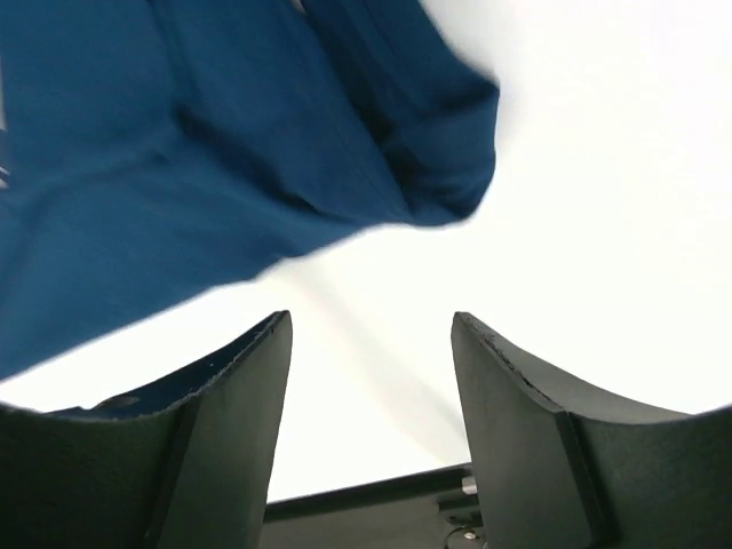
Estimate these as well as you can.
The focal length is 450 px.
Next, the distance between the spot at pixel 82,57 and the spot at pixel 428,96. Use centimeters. 16.0 cm.
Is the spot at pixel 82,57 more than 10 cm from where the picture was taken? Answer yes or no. Yes.
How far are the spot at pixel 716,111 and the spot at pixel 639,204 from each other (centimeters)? 4.5 cm.
